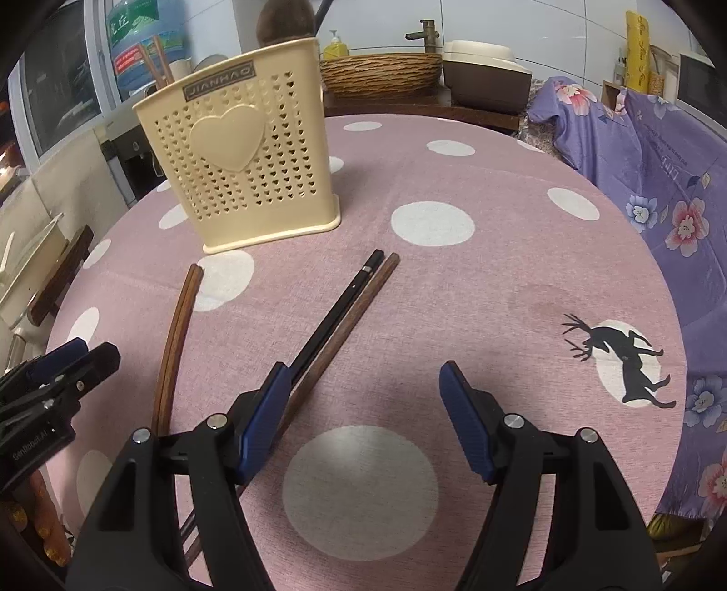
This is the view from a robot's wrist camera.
What's the depth of pixel [175, 169] in this frame? [metres] 0.16 metres
Looking at this photo, would you say pixel [425, 131] is nearer to the camera than pixel [530, 140]? Return a boolean. true
Pixel [425, 131] to pixel [175, 169], how far? [metres] 0.39 metres
Tell me how far into the scene pixel [416, 355] sits, measured from the camera. [metres] 0.15 metres
How much distance separates the camera from pixel [253, 90]? [metres] 0.13 metres
Please report the distance between the lens and pixel [582, 213]. [metres] 0.23 metres
Report the depth value at pixel [307, 238]. [metres] 0.22 metres
